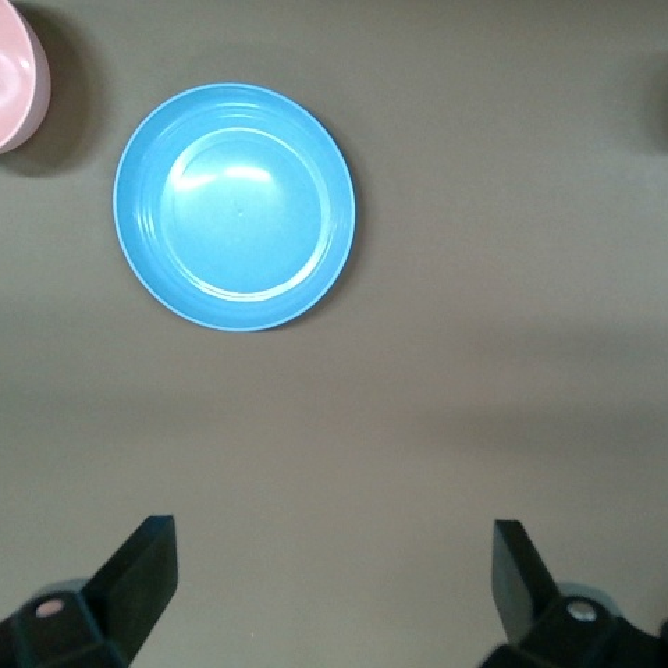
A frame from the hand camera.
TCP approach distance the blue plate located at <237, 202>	12.2 in
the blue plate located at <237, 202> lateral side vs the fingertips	left
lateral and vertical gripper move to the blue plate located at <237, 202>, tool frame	4.1 in to the left and 5.4 in up
